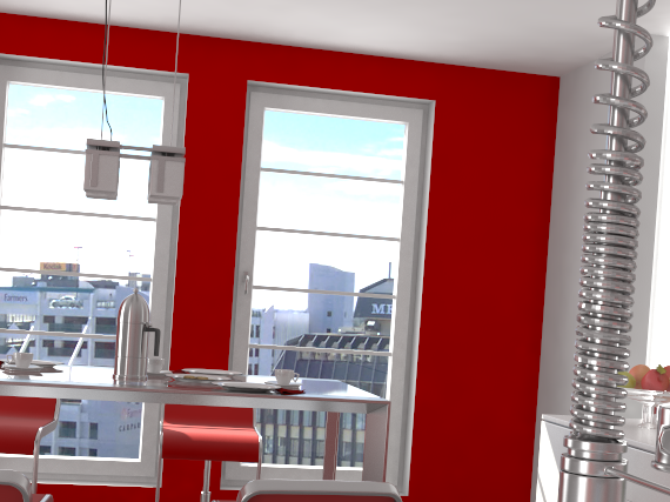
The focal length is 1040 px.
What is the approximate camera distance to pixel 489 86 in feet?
18.5

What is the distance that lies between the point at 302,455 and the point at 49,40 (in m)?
2.47

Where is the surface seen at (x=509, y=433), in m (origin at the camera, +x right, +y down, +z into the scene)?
(0.94, 0.99, 5.60)

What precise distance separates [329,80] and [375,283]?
1095mm

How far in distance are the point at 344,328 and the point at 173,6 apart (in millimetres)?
1867

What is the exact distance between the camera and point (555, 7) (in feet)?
14.8

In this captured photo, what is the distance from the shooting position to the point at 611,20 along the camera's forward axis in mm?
651

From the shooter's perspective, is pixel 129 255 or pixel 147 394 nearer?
pixel 147 394

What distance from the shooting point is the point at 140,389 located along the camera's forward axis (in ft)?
9.66

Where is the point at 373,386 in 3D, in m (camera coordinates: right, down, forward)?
(0.21, 0.73, 5.59)

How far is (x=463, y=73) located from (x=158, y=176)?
9.14ft

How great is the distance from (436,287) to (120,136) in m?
1.82

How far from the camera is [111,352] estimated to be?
17.4 feet

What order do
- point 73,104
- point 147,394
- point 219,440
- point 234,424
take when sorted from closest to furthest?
point 147,394 < point 219,440 < point 234,424 < point 73,104

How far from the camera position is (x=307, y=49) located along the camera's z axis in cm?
546

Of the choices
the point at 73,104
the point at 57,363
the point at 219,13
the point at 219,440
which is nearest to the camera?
the point at 57,363

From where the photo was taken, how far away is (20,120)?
5.28 m

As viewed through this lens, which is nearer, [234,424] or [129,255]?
[234,424]

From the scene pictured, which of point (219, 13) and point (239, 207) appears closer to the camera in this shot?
point (219, 13)

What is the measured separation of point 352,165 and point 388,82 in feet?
1.53

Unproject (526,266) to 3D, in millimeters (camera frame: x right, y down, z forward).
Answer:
(1031, 85, 5652)

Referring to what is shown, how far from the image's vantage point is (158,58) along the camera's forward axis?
530 cm

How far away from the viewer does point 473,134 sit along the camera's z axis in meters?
5.62
